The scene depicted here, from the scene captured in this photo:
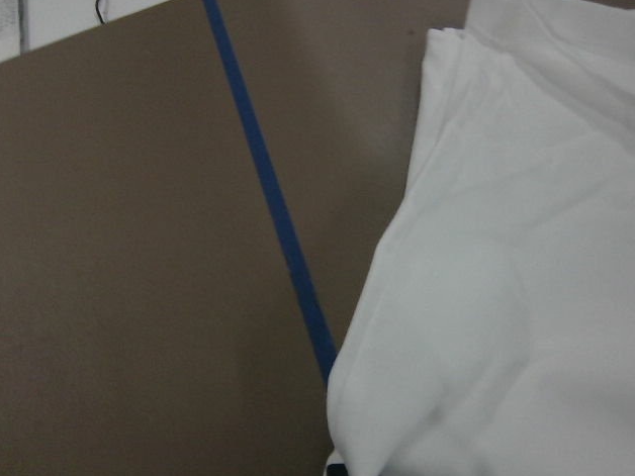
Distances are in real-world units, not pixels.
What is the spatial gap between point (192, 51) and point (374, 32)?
0.129m

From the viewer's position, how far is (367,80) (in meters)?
0.298

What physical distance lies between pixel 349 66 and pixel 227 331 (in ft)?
0.608

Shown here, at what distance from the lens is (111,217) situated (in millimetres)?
284

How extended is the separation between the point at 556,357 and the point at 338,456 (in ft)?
0.329

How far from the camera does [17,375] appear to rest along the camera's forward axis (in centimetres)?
24.9

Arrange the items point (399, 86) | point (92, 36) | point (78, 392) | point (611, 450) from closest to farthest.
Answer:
point (611, 450)
point (78, 392)
point (399, 86)
point (92, 36)

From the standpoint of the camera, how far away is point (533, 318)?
20.7 centimetres

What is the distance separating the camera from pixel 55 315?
26.1 cm

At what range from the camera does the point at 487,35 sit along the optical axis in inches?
11.71

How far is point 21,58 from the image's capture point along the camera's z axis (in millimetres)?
365

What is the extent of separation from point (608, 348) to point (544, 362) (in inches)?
1.10

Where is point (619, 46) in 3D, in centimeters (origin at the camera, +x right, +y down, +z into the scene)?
(17.9, -11.4, 27.7)

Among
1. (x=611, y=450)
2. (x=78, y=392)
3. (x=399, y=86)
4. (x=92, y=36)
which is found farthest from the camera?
(x=92, y=36)

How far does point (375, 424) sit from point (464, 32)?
0.249 meters

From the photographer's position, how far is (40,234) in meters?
0.287

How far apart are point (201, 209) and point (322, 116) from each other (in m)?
0.093

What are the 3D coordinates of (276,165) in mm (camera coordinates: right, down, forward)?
(-24, -43, 281)

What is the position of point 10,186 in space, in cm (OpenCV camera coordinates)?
(-20.1, -3.4, 30.8)

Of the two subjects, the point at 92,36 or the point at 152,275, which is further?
the point at 92,36

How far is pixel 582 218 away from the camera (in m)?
0.229

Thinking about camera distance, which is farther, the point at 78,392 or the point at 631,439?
the point at 78,392

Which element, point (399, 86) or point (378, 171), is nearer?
point (378, 171)
